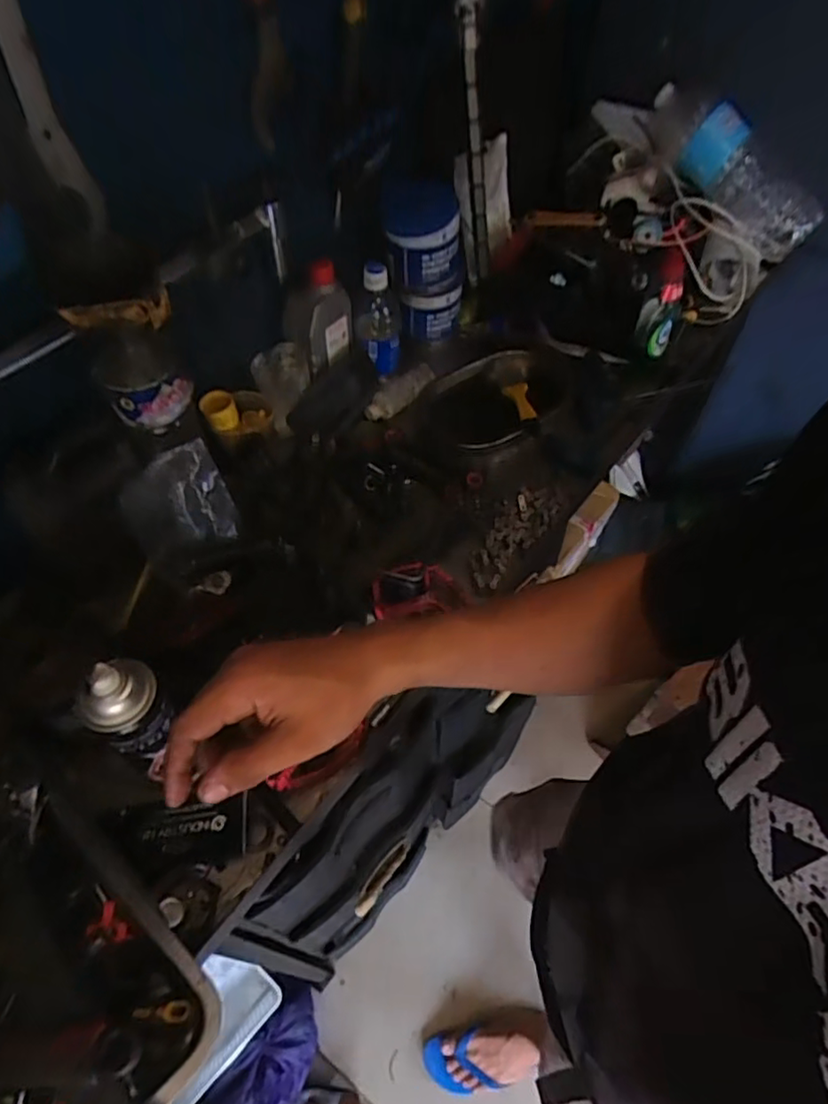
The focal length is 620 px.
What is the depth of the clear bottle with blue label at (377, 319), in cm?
82.5
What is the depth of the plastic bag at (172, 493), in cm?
67.6
